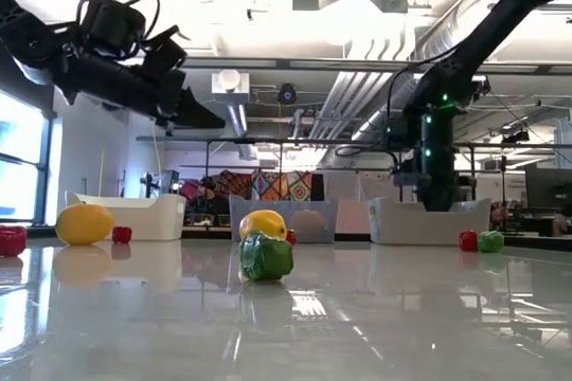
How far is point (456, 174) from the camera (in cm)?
61.3
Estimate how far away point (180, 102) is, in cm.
47.3
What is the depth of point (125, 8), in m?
0.465
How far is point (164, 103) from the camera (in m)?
0.412
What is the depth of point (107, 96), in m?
0.463
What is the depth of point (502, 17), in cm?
53.1
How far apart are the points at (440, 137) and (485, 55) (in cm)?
14.8
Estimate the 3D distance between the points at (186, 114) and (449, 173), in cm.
45.3
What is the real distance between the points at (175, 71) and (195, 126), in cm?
10.1
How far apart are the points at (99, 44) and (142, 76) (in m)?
0.069
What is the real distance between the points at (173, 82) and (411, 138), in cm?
46.3
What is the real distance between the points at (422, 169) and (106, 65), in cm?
53.5
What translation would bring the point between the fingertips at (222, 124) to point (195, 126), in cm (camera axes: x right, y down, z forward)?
-3.6, 0.8, -2.8
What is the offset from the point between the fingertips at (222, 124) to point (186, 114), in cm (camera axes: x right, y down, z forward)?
-4.8, -0.8, -3.1
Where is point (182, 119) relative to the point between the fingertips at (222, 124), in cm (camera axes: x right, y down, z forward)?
-5.2, 0.0, -4.0
